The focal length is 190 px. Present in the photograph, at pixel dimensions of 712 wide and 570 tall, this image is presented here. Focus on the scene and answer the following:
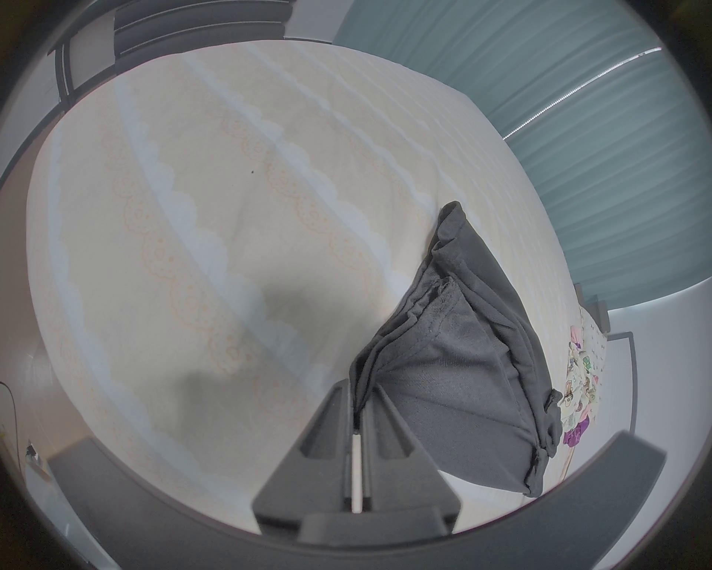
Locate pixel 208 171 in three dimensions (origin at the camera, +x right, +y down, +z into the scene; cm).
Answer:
(-8.2, -6.3, 8.1)

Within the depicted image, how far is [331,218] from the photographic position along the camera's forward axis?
111 millimetres

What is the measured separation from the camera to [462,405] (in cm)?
12.4

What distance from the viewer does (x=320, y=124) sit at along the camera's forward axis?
0.128 m

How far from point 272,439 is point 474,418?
6.26 inches

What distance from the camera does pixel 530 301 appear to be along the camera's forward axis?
9.99 inches

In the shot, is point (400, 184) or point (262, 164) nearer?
point (262, 164)

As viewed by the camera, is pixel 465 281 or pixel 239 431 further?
pixel 465 281

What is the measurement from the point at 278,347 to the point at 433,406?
10.9 centimetres

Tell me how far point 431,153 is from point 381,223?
0.159 m

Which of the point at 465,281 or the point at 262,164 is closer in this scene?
the point at 262,164

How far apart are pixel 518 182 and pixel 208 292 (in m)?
0.799

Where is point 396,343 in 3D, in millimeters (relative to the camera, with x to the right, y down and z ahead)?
(24, 34, 109)

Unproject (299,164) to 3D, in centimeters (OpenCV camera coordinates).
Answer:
(-3.6, -7.8, 11.0)

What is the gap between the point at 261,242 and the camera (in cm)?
8.9

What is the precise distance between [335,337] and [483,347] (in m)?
0.131

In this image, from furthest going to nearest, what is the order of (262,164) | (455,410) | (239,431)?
(455,410) > (262,164) > (239,431)

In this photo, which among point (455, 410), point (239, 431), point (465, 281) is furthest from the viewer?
point (465, 281)

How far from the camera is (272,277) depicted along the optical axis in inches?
3.46

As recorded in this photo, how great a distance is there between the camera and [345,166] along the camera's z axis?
12.6cm

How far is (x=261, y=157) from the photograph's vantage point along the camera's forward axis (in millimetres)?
98

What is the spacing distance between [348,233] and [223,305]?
0.255ft

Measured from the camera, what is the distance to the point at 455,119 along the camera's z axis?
328 millimetres
